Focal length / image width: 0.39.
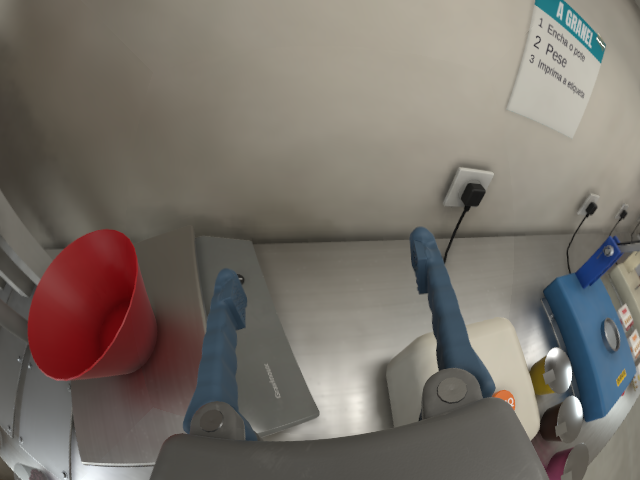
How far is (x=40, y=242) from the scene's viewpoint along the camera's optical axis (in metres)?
0.40

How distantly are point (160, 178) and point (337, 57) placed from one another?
1.056 feet

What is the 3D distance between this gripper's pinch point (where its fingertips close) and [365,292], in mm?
250

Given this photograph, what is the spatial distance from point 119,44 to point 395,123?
1.305ft

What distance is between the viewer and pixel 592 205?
0.41 meters

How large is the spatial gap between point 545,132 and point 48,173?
38.63 inches

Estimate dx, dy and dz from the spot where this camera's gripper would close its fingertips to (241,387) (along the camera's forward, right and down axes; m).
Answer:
(0.049, -0.088, 0.139)

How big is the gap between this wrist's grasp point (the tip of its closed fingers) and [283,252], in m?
0.29

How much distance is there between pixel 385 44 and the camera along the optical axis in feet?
0.73

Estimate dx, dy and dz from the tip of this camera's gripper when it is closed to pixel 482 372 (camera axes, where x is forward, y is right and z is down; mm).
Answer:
(-117, 49, 22)

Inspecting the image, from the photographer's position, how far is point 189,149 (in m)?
0.31

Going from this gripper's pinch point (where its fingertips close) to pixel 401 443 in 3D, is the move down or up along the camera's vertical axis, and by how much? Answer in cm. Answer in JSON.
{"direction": "down", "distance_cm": 2.5}

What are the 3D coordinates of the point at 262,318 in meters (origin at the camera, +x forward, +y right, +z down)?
(0.312, -0.076, 0.104)

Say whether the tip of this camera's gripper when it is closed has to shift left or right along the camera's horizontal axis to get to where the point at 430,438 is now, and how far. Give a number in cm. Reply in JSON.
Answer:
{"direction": "right", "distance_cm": 2.1}

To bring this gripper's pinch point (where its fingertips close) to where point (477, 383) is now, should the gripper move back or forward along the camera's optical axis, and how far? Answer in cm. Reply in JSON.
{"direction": "back", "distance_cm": 12.2}

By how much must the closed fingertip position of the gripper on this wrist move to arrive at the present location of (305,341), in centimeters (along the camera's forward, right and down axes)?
(16.9, -2.4, 13.1)

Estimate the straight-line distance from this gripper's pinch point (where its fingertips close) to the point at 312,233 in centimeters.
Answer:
29.6

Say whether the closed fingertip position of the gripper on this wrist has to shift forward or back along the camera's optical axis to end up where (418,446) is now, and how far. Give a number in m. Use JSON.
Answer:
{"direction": "back", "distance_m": 0.139}

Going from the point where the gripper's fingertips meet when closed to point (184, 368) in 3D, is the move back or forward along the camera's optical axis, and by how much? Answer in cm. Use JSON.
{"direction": "forward", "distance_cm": 3.5}

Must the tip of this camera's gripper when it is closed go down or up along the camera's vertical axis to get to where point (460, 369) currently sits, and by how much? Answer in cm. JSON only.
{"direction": "down", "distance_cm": 2.1}
